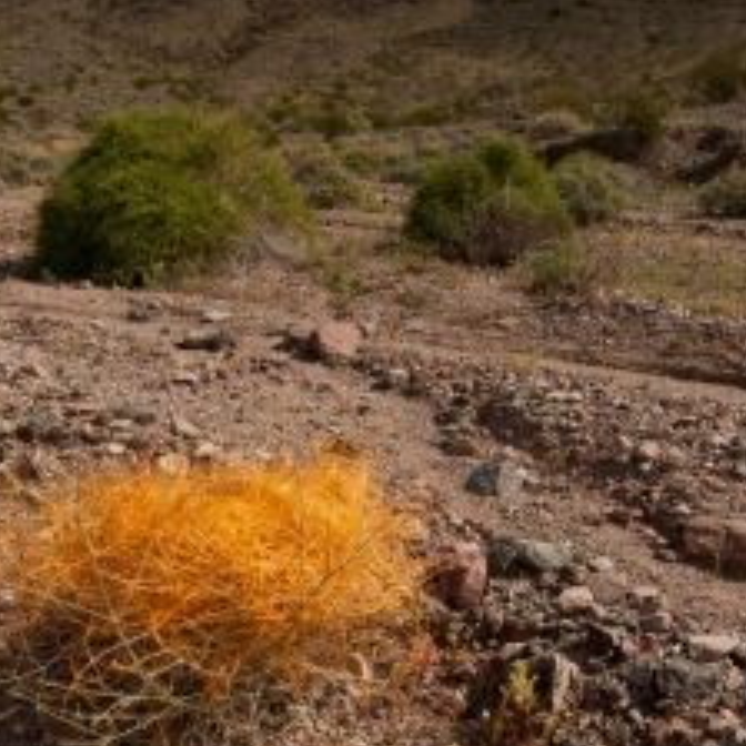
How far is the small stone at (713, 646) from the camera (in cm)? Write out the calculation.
Endpoints: (686, 645), (740, 645)
Actual span ≈ 15.1 cm
Span in pixels = 740 − 686 = 54 px
Focal length ≈ 1230 px
Distance = focal length × actual span / span in pixels = 1230 × 15.1 / 54 = 343.9 cm
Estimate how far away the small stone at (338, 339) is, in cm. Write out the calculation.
Endpoints: (306, 342), (363, 342)
Actual span ≈ 33.7 cm
Span in pixels = 363 − 306 = 57 px
Distance = focal length × actual span / span in pixels = 1230 × 33.7 / 57 = 727.2 cm
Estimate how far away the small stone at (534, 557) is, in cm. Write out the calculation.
Endpoints: (487, 555), (572, 559)
Actual span ≈ 28.1 cm
Span in pixels = √((572 − 487)² + (559 − 555)²) = 85 px
Distance = focal length × actual span / span in pixels = 1230 × 28.1 / 85 = 406.6 cm
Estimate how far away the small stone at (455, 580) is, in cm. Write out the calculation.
Endpoints: (458, 541), (458, 611)
Actual span ≈ 21.7 cm
Span in pixels = 611 − 541 = 70 px
Distance = focal length × actual span / span in pixels = 1230 × 21.7 / 70 = 381.3 cm
